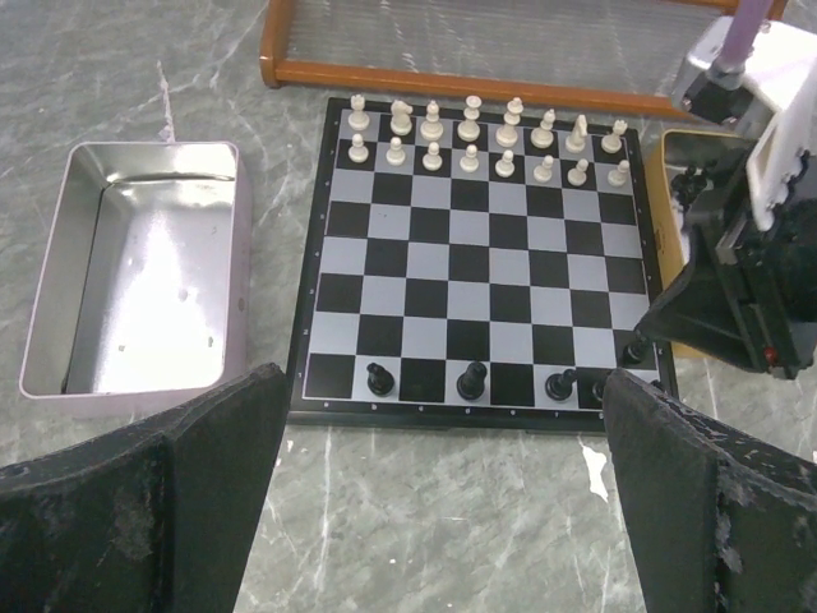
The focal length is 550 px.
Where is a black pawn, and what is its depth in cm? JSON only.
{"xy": [472, 379], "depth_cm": 36.7}
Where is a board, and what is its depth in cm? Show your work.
Position in the image: (472, 267)
Opposite edges: (304, 260), (657, 272)
Apparent span = sqrt((657 - 304)^2 + (272 - 260)^2) = 353 px
True span: about 27.8 cm
Depth = focal length * true span / apparent span = 550 * 27.8 / 353 = 43.3 cm
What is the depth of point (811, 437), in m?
0.420
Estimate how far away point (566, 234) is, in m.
0.450
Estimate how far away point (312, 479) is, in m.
0.363
